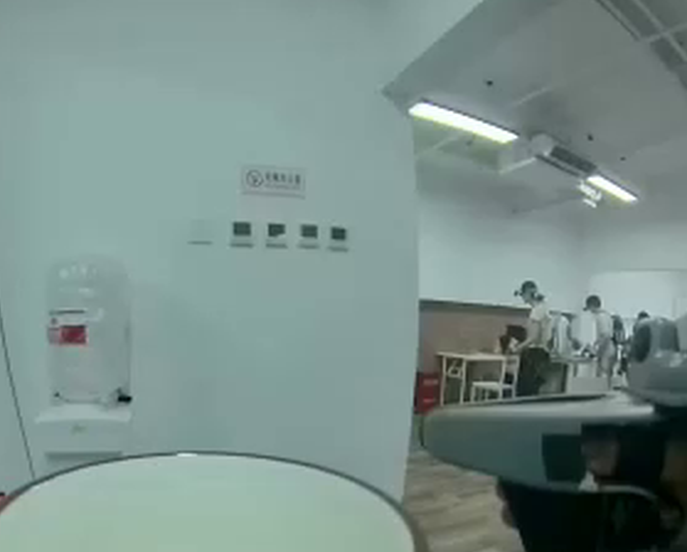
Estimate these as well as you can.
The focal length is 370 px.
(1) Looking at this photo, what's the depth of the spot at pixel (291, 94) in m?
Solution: It's roughly 1.57 meters from the lens.
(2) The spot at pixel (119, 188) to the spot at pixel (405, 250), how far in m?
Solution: roughly 1.20 meters
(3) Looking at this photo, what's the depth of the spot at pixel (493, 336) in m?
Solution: 4.92 meters, roughly.
